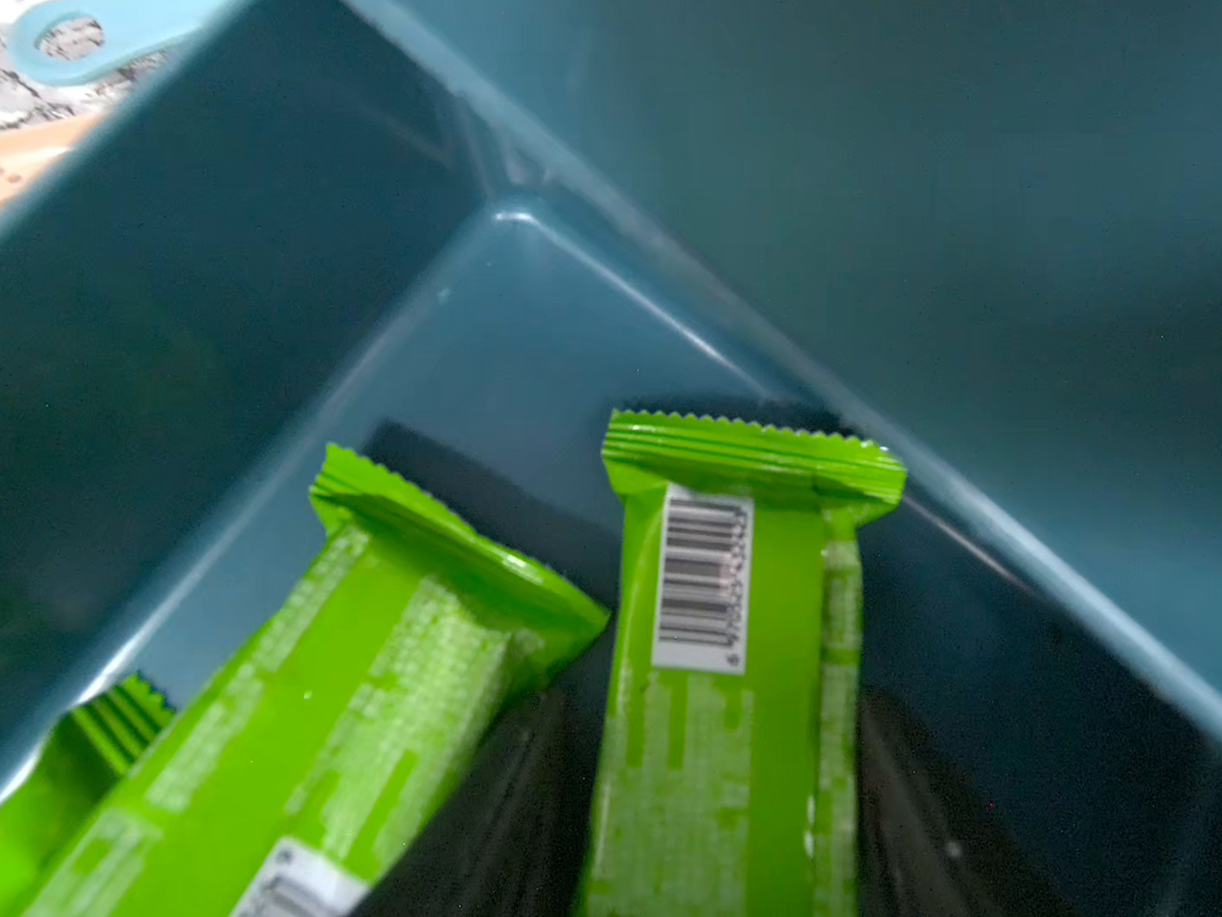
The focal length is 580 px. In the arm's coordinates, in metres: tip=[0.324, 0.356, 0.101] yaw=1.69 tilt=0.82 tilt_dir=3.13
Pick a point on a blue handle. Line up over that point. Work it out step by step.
Blue handle: at (147, 20)
Where the gripper would land: (697, 729)
Offset right in the image ~ -0.171 m
Offset up in the image ~ 0.183 m
Image right, in the arm's axes = (cos(yaw), sin(yaw)) = (cos(1.69), sin(1.69)) = (-0.119, 0.993)
Image up, in the arm's axes = (-sin(yaw), cos(yaw)) = (-0.993, -0.119)
Move = offset right * image right + offset up * image up = -0.171 * (-0.119, 0.993) + 0.183 * (-0.993, -0.119) = (-0.161, -0.192) m
Goal = tip + move = (0.324, 0.356) + (-0.161, -0.192) = (0.163, 0.164) m
Distance to move = sqrt((-0.161)**2 + (-0.192)**2) = 0.251 m
Already lined up (within 0.02 m)? 0.251 >= 0.02, so no
